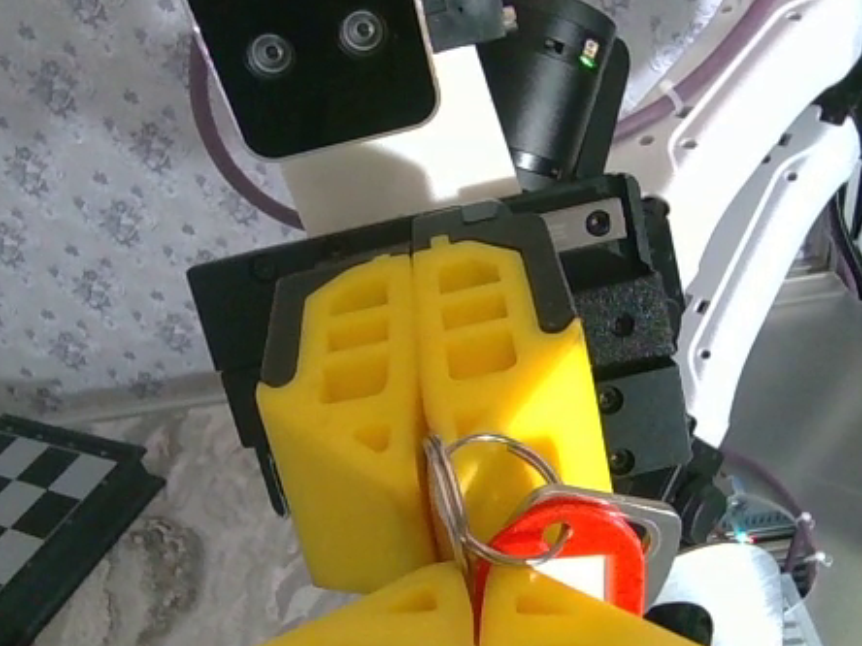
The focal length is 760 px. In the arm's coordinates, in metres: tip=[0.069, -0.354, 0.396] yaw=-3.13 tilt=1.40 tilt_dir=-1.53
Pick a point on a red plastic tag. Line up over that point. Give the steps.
Red plastic tag: pixel (581, 530)
Where the gripper would land: below the picture
Error right in the picture ≈ 0.014 m
Error up in the picture ≈ 0.011 m
Picture right, in the arm's axes = (cos(yaw), sin(yaw)) = (cos(-3.13), sin(-3.13)) = (-1.000, -0.012)
Picture up, in the arm's axes = (-sin(yaw), cos(yaw)) = (0.012, -1.000)
Move = error right × picture right + error up × picture up = 0.014 × (-1.000, -0.012) + 0.011 × (0.012, -1.000) = (-0.014, -0.011) m
Target = tip + move = (0.069, -0.354) + (-0.014, -0.011) = (0.055, -0.365) m
Length of the move = √((-0.014)² + (-0.011)²) = 0.018 m
Lined up before the move (within 0.02 m)? 0.018 < 0.02, so yes
